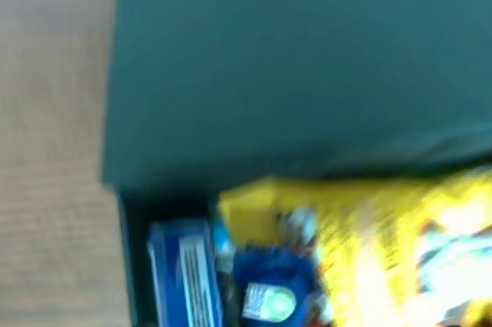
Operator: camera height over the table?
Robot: The camera is at 237 mm.
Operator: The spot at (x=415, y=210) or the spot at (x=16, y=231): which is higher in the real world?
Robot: The spot at (x=415, y=210) is higher.
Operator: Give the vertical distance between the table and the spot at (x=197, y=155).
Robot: It's 78 mm up.
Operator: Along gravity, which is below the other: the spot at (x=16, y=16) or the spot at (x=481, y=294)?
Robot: It's the spot at (x=16, y=16).
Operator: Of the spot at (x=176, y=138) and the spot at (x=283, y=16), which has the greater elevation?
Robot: It's the spot at (x=176, y=138).
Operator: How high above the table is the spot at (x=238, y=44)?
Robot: Its height is 55 mm.
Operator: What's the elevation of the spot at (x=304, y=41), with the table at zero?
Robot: It's 56 mm up.
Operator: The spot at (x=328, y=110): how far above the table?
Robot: Its height is 73 mm.
